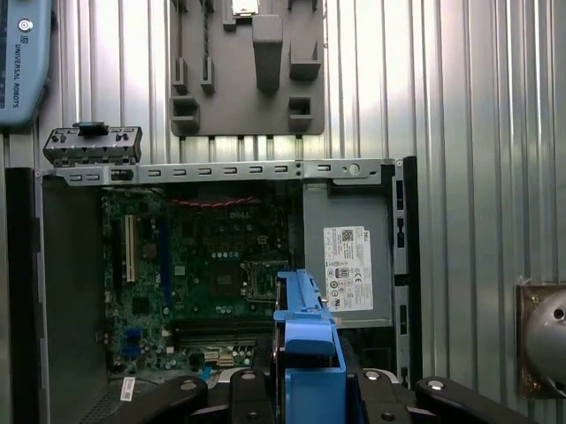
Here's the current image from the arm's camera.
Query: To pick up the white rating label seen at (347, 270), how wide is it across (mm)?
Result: 43
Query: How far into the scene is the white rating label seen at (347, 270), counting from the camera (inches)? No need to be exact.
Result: 13
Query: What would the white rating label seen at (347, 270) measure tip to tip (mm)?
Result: 77
